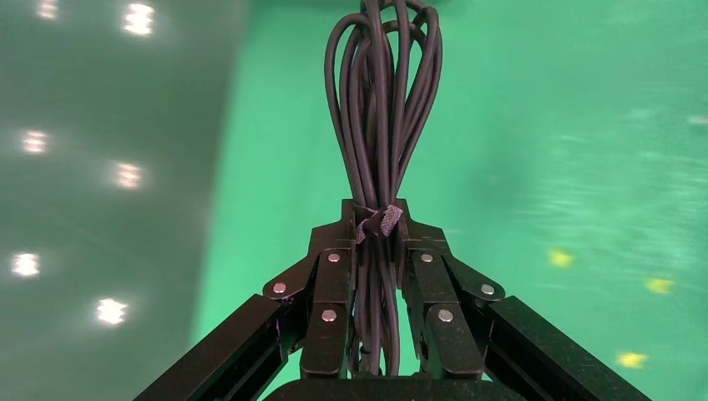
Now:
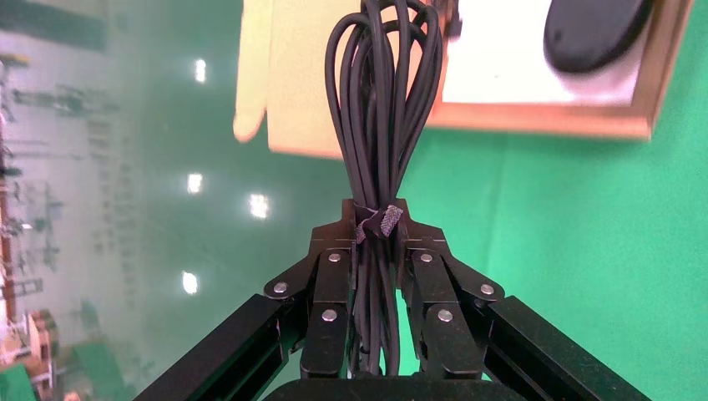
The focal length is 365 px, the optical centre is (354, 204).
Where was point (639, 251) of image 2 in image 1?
[447, 86]
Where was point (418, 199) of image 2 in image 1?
[267, 55]
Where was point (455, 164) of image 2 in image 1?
[302, 17]
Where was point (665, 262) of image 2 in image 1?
[464, 93]
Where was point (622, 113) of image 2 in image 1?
out of view
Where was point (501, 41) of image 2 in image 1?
out of view
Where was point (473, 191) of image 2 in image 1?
[318, 43]
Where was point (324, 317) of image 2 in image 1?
on the gripper
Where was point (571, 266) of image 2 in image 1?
hidden
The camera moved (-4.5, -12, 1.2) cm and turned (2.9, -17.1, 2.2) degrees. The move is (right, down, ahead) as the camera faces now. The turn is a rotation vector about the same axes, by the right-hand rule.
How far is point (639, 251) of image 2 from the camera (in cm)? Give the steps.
In image 1: (447, 86)
Lens distortion: small
With the camera's turn undone = (447, 86) rotated by (-2.9, 17.1, -2.2) degrees = (569, 86)
Shift in y = 86 - 251 = -165 px
Pixels from centre = 86 - 204 = -118 px
Depth = (focal length * move down - pixels from centre * move ahead) / shift = (365 * (-12) - (-118) * 1.2) / (-165) = (-4380 - (-141.6)) / (-165) = -4238.4 / (-165) = 25.7 cm
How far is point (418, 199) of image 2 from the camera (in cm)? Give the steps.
In image 1: (267, 55)
Lens distortion: small
With the camera's turn undone = (267, 55) rotated by (-2.9, 17.1, -2.2) degrees = (373, 81)
Shift in y = 81 - 199 = -118 px
Pixels from centre = 81 - 204 = -123 px
Depth = (focal length * move down - pixels from centre * move ahead) / shift = (365 * (-12) - (-123) * 1.2) / (-118) = (-4380 - (-147.6)) / (-118) = -4232.4 / (-118) = 35.9 cm
